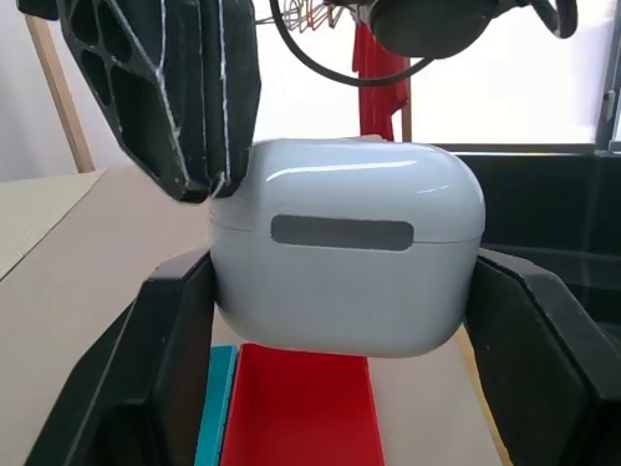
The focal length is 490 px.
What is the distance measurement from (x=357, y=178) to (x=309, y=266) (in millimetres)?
18

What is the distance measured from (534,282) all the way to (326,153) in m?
0.04

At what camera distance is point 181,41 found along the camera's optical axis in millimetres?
70

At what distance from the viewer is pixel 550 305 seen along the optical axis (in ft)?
0.24

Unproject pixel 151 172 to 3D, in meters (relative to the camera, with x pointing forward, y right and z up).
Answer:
(0.079, -0.026, 0.010)

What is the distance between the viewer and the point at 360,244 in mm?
86

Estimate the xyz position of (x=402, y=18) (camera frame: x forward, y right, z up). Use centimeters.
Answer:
(24.1, 4.5, 10.5)

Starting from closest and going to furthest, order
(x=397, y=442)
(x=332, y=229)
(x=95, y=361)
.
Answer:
(x=95, y=361) → (x=332, y=229) → (x=397, y=442)

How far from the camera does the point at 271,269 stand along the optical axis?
0.291ft

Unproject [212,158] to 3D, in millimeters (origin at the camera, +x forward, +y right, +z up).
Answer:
(76, -15, 12)

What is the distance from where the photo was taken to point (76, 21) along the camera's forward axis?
0.08 m

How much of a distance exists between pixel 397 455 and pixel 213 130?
224 mm

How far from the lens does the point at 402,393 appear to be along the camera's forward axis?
11.21 inches

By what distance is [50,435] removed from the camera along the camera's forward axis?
0.06 m

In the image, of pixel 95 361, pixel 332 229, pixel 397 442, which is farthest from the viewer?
pixel 397 442

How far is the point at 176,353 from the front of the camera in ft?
0.22

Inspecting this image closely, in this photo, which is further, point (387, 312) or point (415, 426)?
point (415, 426)

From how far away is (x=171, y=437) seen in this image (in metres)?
0.07

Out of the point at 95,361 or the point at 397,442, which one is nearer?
the point at 95,361

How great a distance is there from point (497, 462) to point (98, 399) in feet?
0.76

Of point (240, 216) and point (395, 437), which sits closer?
point (240, 216)

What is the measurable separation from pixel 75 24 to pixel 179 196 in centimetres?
3.4

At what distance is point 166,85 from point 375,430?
22.5 cm
